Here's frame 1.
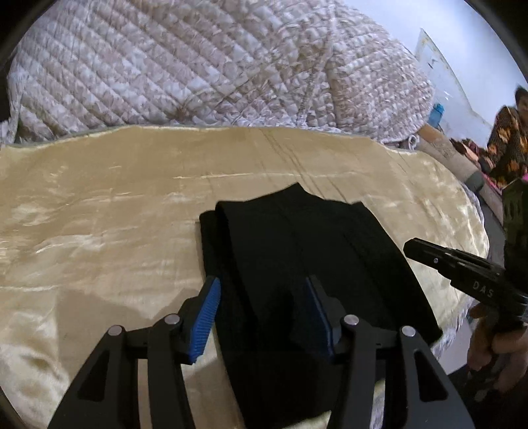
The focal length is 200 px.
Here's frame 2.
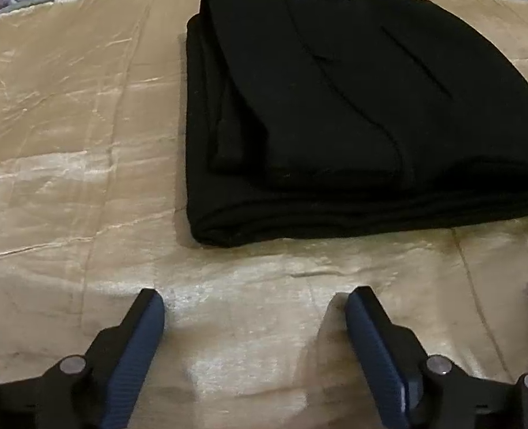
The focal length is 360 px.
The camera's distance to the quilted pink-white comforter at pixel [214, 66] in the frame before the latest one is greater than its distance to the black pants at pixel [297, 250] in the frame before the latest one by 13 centimetres.
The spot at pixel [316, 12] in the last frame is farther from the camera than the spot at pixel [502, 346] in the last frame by 9 centimetres.
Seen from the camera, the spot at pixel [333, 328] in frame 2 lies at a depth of 11 centimetres.
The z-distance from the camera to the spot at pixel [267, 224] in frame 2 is 13 centimetres.
